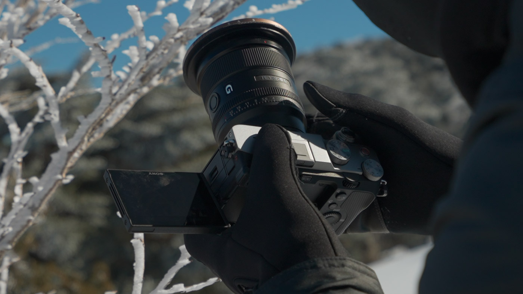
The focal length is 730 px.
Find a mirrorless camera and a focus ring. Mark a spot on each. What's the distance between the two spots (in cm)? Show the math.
Mirrorless camera: pixel (236, 122), depth ≈ 61.4 cm
Focus ring: pixel (241, 63), depth ≈ 63.0 cm
Offset across the image ≈ 5.2 cm
Depth offset = 63.0 - 61.4 = 1.6 cm
Distance = sqrt(offset across the image^2 + depth offset^2) = sqrt(5.2^2 + 1.6^2) = 5.4 cm
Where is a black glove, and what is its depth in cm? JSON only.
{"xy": [397, 156], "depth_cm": 63.3}
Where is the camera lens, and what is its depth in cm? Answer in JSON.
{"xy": [245, 75], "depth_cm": 62.6}
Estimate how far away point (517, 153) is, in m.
0.345
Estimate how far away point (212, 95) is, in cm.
63.9
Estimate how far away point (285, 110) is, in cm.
62.0
